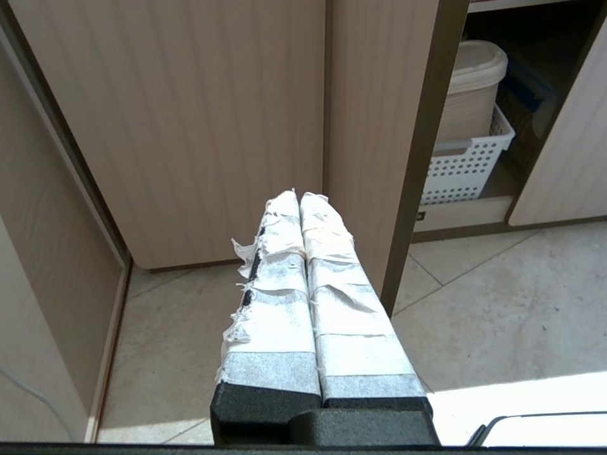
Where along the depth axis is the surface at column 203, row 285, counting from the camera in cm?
Around 93.0 centimeters
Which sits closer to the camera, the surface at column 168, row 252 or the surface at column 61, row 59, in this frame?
The surface at column 61, row 59
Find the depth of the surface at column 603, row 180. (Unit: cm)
Around 91.8 centimeters
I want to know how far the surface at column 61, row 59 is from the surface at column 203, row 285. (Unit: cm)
Around 53.8 centimeters
